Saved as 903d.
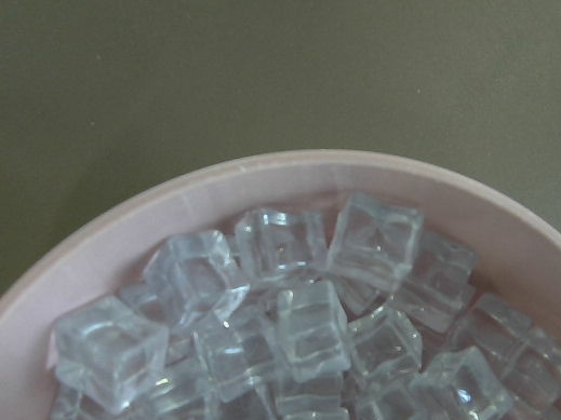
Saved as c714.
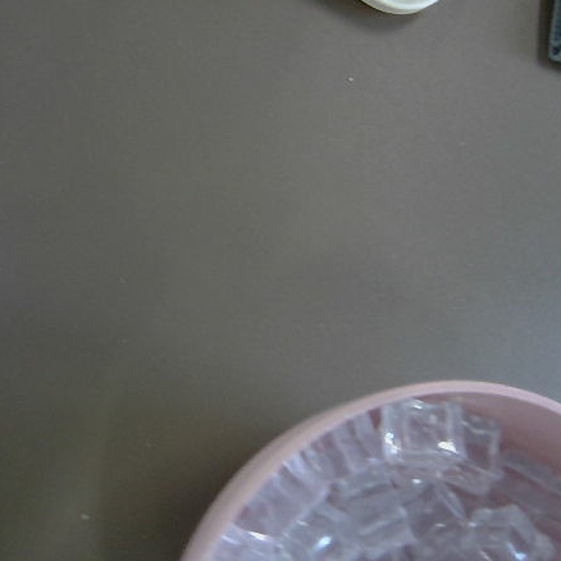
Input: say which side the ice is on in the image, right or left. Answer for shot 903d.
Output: left
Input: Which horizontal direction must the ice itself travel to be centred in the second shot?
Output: left
